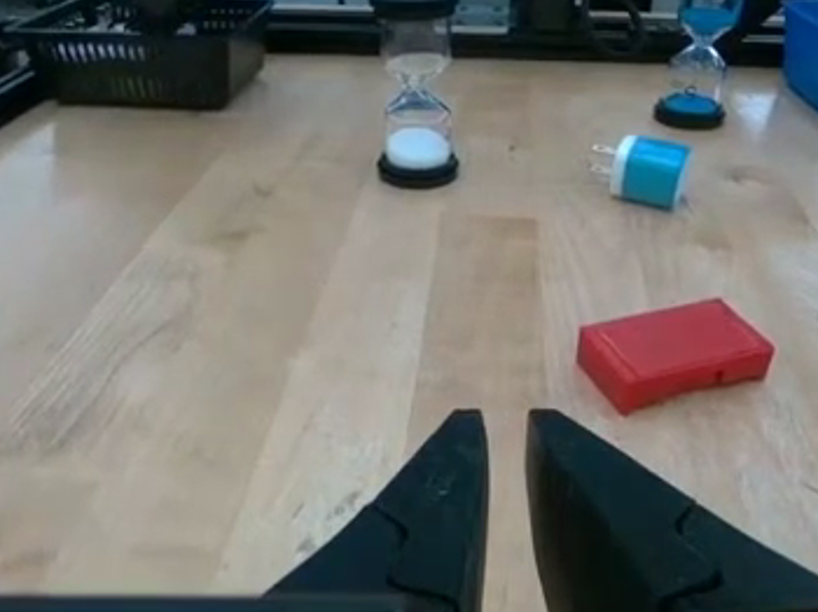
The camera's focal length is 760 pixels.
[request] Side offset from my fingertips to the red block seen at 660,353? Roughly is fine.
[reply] 3in right
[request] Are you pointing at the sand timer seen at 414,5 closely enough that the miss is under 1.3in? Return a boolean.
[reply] False
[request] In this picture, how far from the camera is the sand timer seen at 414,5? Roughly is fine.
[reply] 15in
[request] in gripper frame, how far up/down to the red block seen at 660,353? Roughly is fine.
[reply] 2in down
